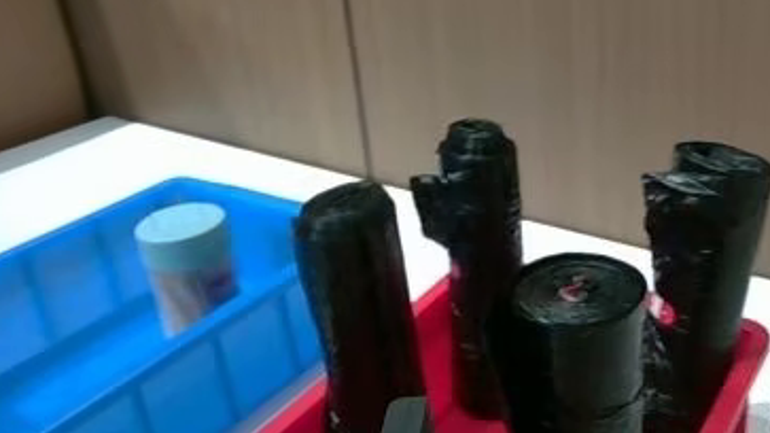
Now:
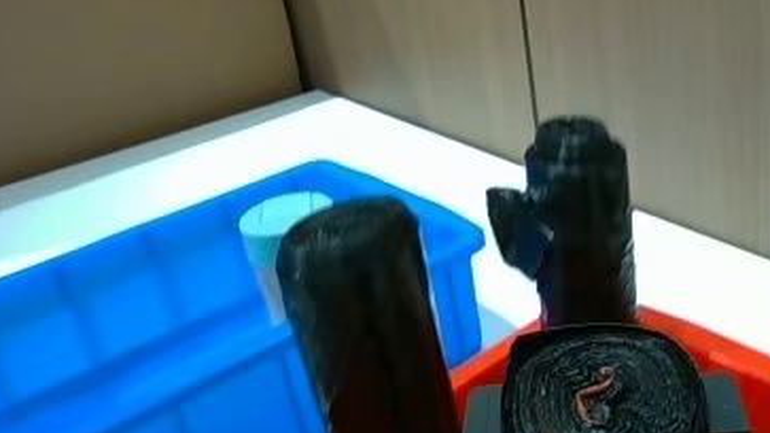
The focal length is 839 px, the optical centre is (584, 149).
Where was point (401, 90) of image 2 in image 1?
[214, 113]
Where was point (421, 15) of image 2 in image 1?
[239, 41]
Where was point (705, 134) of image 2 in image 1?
[527, 136]
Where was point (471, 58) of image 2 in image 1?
[296, 80]
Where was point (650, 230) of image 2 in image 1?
hidden
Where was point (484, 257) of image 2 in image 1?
hidden
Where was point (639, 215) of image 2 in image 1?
hidden
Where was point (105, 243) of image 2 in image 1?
out of view
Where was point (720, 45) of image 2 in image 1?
[538, 62]
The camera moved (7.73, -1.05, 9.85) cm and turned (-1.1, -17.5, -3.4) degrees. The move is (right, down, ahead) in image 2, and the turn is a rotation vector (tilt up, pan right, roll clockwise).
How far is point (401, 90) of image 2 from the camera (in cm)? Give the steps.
Match in image 1: (214, 113)
Lens distortion: small
Corrected for the turn = (214, 113) rotated by (1.1, 17.5, 3.4) degrees = (494, 87)
Parallax in x = 494 - 401 = 93 px
Pixels from centre = 494 - 584 = -90 px
Depth = (focal length × move right - pixels from centre × move ahead) / parallax = (839 × 7.73 - (-90) × 9.85) / 93 = (6485.47 - (-886.5)) / 93 = 7371.97 / 93 = 79.3 cm
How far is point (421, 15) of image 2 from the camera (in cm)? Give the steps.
Match in image 1: (239, 41)
Lens distortion: small
Corrected for the turn = (239, 41) rotated by (1.1, 17.5, 3.4) degrees = (519, 21)
Parallax in x = 519 - 421 = 98 px
Pixels from centre = 519 - 584 = -65 px
Depth = (focal length × move right - pixels from centre × move ahead) / parallax = (839 × 7.73 - (-65) × 9.85) / 98 = (6485.47 - (-640.25)) / 98 = 7125.72 / 98 = 72.7 cm
